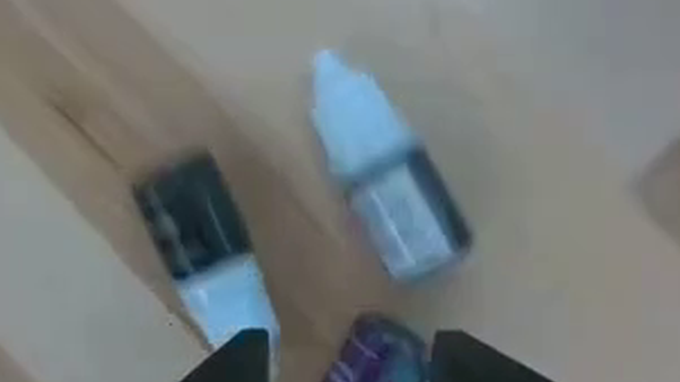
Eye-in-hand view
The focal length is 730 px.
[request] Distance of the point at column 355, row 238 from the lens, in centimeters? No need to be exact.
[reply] 16 cm
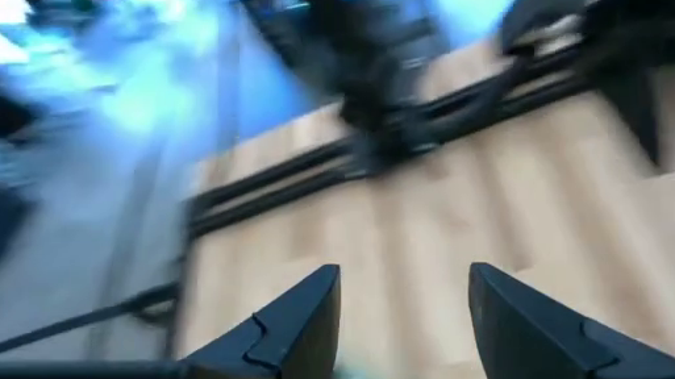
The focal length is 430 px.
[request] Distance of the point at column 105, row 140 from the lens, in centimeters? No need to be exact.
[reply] 338 cm
